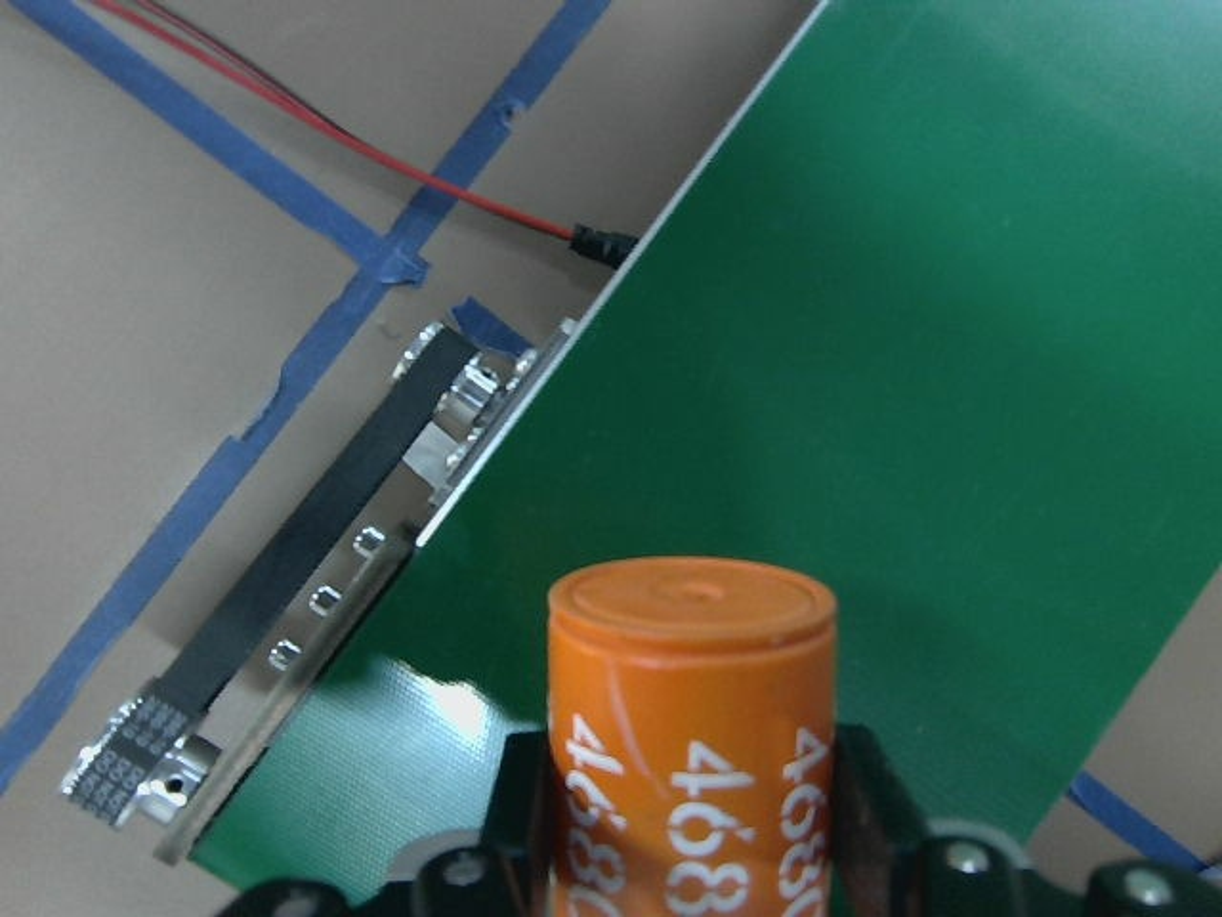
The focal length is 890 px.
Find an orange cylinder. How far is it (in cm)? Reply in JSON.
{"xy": [690, 663], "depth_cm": 12.9}
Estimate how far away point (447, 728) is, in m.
0.178
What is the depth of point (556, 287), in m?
0.248
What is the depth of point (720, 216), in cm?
18.1
